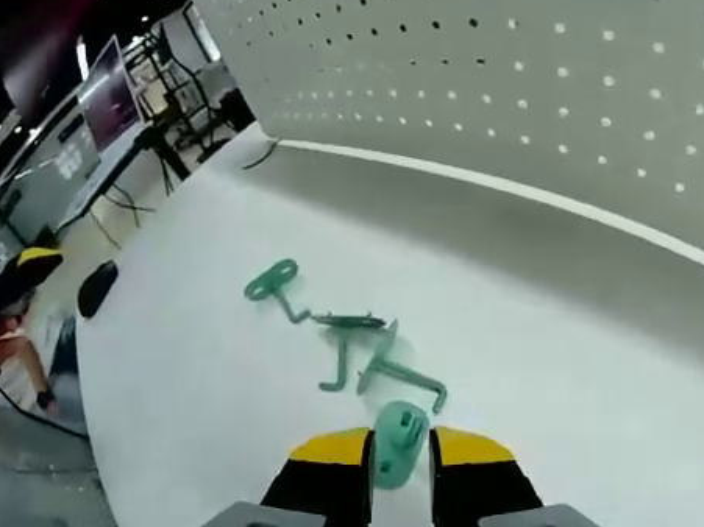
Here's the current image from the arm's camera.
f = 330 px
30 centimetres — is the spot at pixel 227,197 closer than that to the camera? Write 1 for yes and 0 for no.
0
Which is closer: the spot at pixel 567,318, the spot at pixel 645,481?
the spot at pixel 645,481
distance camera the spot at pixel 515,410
13.0 centimetres
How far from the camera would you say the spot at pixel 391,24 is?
17.5 centimetres
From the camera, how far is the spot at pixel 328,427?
16.3 centimetres
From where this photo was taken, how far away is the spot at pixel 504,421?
13.0 centimetres
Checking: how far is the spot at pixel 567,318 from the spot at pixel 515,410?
5.8 centimetres
